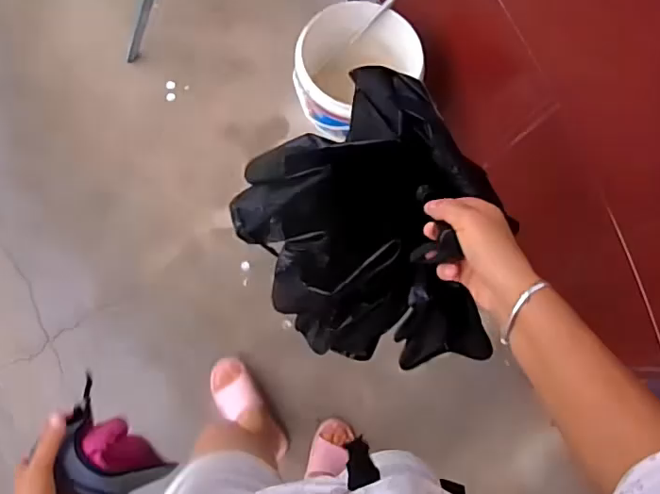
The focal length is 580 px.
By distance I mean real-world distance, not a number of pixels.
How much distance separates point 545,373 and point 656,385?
67.4 centimetres

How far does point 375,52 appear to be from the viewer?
4.177 feet

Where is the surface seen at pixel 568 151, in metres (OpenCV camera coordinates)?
(0.446, -0.181, 1.019)

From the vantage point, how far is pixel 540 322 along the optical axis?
1.405 ft

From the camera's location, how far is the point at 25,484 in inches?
17.34

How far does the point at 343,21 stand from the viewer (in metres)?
1.27

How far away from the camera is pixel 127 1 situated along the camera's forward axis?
4.828 ft

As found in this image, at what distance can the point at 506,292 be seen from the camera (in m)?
0.45

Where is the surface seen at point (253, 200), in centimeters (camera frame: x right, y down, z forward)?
(-10.4, -6.4, 79.6)

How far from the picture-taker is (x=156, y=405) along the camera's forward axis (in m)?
1.29

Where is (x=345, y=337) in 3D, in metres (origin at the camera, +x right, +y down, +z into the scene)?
(0.022, 0.129, 0.824)

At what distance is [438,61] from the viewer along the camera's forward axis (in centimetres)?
138.5

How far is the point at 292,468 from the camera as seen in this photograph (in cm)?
122.1
